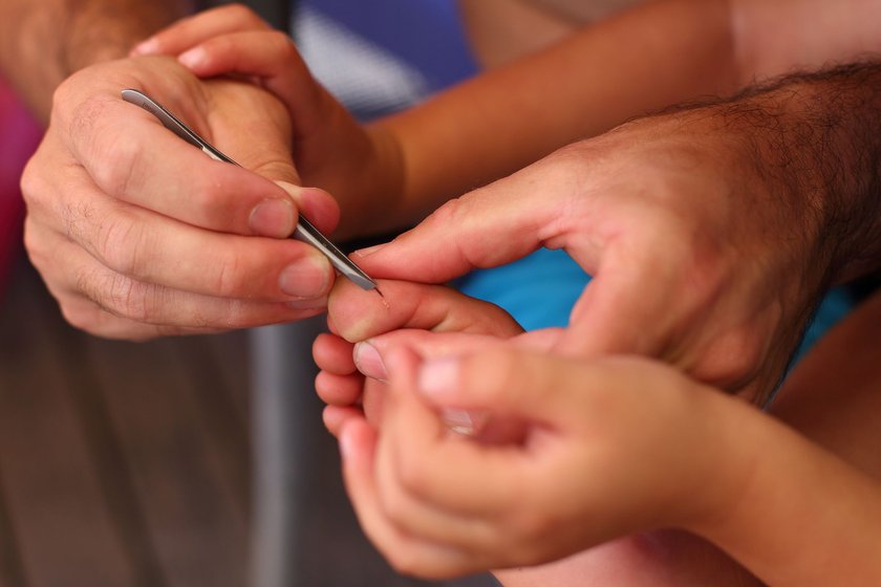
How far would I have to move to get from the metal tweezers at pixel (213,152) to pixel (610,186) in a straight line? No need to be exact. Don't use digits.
eleven centimetres

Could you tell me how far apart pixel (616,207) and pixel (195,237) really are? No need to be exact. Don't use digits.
eleven centimetres

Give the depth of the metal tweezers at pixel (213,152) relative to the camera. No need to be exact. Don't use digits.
forty-two centimetres

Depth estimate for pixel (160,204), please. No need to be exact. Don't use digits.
forty centimetres

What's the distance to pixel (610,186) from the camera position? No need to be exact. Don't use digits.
thirty-eight centimetres

